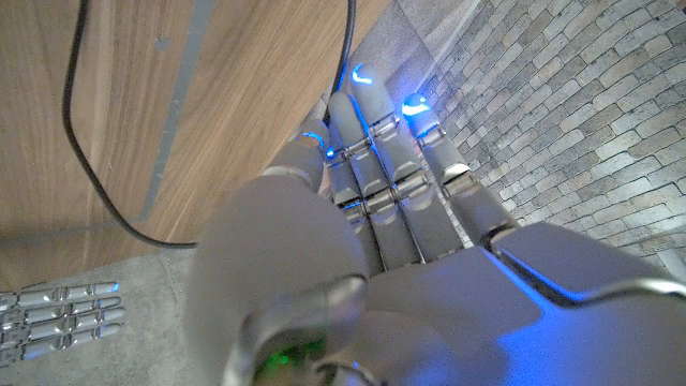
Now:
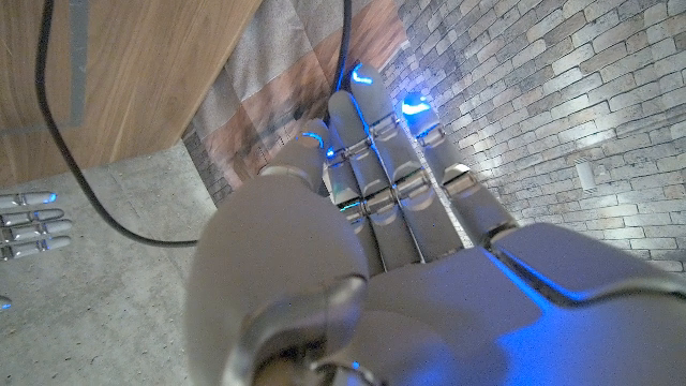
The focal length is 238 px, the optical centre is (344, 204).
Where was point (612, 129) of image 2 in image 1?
out of view
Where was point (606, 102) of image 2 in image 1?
[674, 184]
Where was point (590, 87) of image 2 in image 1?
[648, 170]
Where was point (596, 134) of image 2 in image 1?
[674, 218]
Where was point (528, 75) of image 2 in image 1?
[572, 161]
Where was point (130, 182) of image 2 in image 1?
[175, 267]
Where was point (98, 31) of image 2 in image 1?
[178, 147]
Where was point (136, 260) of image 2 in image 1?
[166, 350]
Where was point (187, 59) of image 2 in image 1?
[241, 161]
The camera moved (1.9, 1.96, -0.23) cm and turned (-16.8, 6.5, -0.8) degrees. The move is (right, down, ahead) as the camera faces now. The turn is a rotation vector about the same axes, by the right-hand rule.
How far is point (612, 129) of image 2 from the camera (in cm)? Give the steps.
Same point in image 1: out of view, so can't triangulate
Depth by eye ~ 32.9 cm
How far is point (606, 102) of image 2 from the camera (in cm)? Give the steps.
Same point in image 1: (674, 184)
Lens distortion: small, but non-square pixels can throw off triangulation
Depth by eye ~ 32.3 cm
